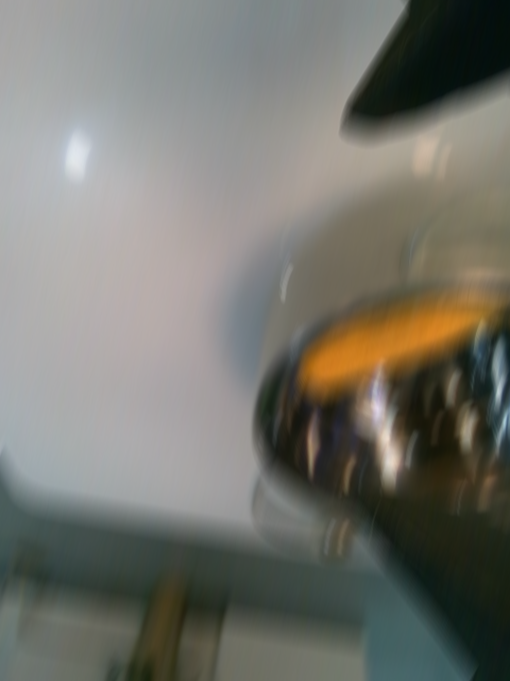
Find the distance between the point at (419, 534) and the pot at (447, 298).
0.175 m
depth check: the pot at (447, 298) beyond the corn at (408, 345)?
no
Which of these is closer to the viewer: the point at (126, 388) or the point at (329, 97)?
the point at (329, 97)
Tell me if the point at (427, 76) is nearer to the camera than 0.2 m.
yes
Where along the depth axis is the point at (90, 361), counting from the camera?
0.496 m
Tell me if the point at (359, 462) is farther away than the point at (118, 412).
no
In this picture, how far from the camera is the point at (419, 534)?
0.076 m
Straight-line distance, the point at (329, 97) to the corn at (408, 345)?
0.183 m
